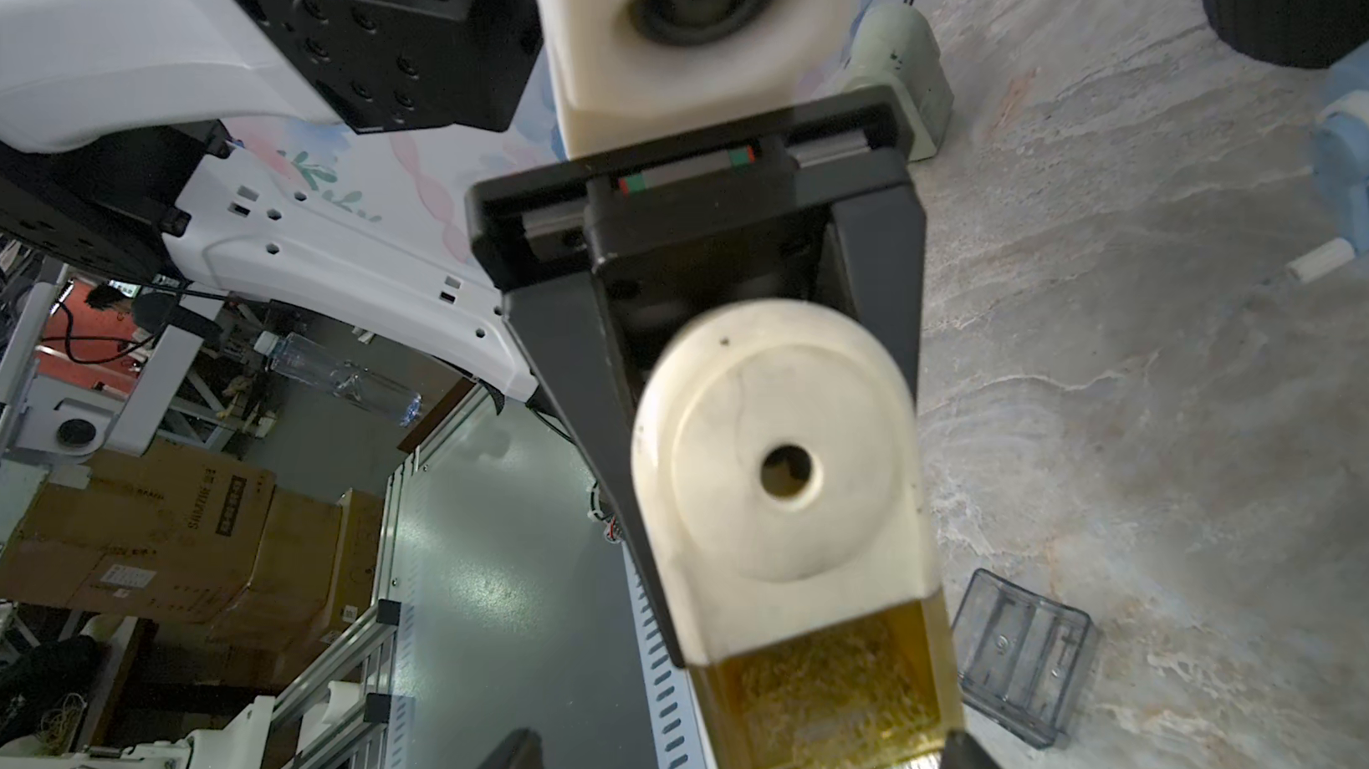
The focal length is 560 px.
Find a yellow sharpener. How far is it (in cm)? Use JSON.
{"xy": [775, 426], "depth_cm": 8.3}
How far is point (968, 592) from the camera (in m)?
0.31
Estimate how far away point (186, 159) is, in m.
0.28
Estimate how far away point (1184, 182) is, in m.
0.32
